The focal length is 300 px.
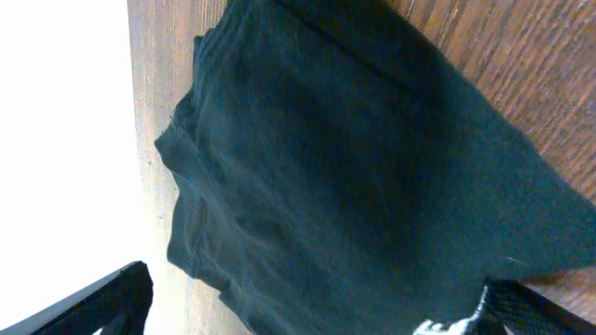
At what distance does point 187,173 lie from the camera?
142 millimetres

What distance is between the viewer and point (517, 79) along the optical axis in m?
0.076

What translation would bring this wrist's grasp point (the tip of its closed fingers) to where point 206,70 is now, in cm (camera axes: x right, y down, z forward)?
(-3.4, -7.2, 2.0)

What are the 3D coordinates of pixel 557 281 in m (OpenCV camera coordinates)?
(0.070, 0.031, 0.080)

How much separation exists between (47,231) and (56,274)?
61 mm

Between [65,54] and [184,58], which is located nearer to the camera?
[184,58]

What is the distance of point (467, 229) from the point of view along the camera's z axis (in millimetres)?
82

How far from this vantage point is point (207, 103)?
0.386ft

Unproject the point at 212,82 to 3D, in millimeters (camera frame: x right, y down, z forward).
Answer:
(-31, -31, 113)

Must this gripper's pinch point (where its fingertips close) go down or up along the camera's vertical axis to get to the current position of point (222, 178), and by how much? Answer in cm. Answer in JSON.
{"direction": "up", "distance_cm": 3.0}

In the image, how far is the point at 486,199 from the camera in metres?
0.079

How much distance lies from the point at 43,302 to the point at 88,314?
0.351 m

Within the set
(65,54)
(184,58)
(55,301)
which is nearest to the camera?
(184,58)

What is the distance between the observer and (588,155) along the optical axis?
2.78 inches

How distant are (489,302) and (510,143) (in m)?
0.041

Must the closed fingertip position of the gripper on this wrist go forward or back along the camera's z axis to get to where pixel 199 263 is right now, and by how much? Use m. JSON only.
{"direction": "forward", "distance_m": 0.075}

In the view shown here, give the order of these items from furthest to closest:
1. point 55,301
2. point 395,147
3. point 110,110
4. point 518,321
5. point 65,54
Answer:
point 55,301 → point 110,110 → point 65,54 → point 395,147 → point 518,321

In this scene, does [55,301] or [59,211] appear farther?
[55,301]

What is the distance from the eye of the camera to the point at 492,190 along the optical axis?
79mm

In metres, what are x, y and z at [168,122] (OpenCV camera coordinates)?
(-0.095, -0.033, 0.225)

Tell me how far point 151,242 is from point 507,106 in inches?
13.60

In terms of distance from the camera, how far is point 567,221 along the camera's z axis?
0.073 meters

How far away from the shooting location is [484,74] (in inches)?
3.19

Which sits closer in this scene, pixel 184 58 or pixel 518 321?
pixel 518 321

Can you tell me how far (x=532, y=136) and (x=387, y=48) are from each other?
44mm

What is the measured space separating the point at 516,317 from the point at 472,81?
0.196 feet

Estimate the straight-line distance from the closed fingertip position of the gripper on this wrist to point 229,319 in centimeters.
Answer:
17.6
